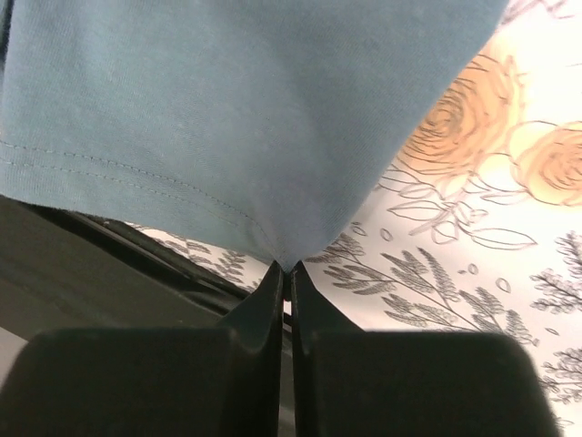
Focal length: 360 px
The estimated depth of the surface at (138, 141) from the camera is 0.131 m.
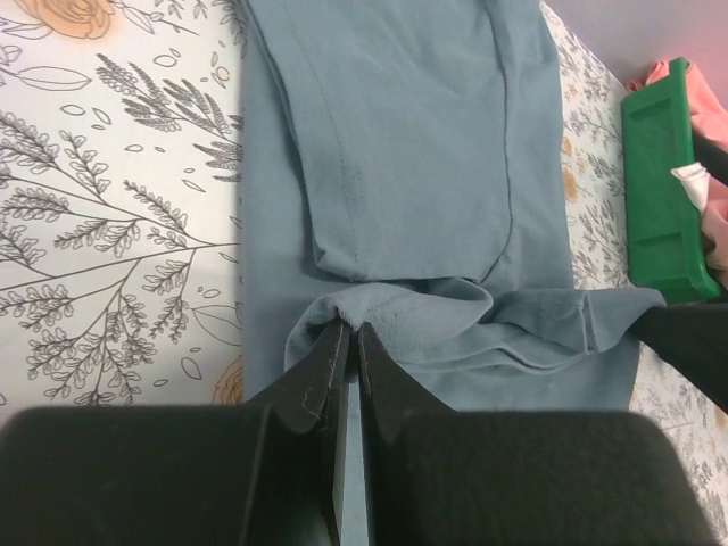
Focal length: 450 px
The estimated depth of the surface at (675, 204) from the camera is 0.402 m.
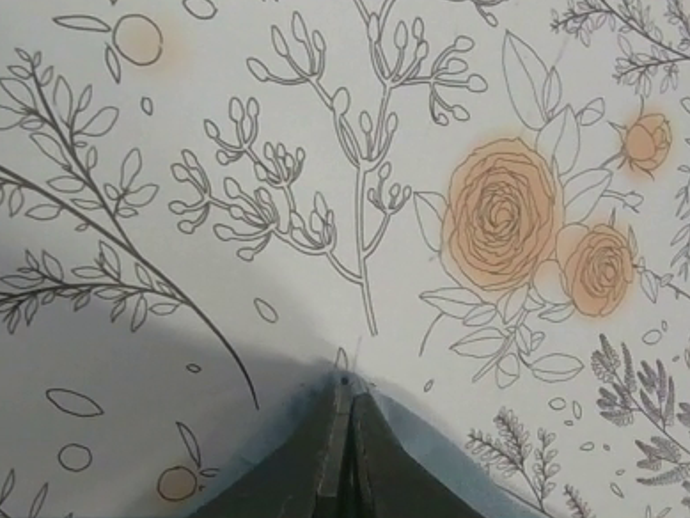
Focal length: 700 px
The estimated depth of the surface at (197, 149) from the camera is 0.140 m.
